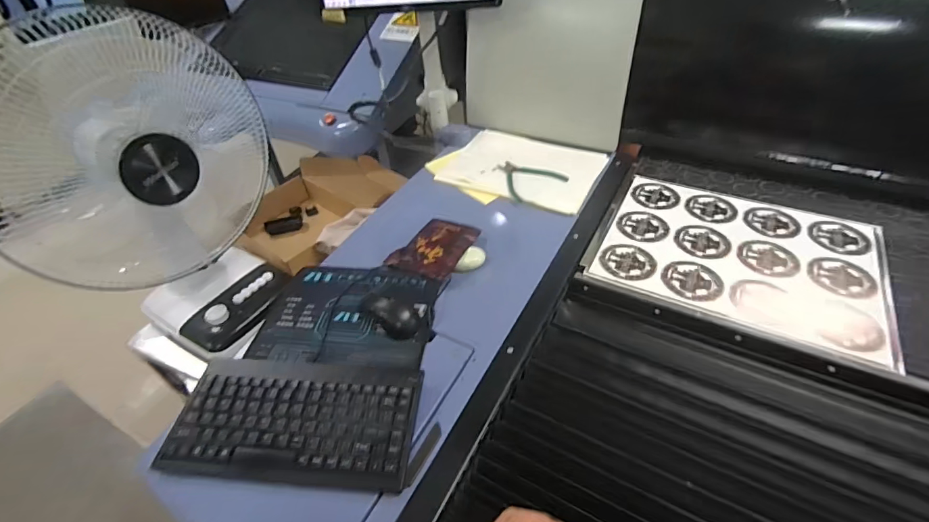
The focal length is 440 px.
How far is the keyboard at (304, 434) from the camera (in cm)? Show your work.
Edge pixels: (177, 417), (412, 431)
True size ≈ 29.3 cm
Size in the image = √((412 − 177)² + (431 − 417)²) = 235 px
Distance from the camera = focal length × true size ÷ size in the image = 440 × 29.3 ÷ 235 = 54.9 cm
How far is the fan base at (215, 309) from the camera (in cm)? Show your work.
Edge pixels: (249, 252), (184, 347)
True size ≈ 26.8 cm
Size in the image = √((249 − 184)² + (347 − 252)²) = 115 px
Distance from the camera = focal length × true size ÷ size in the image = 440 × 26.8 ÷ 115 = 102.5 cm
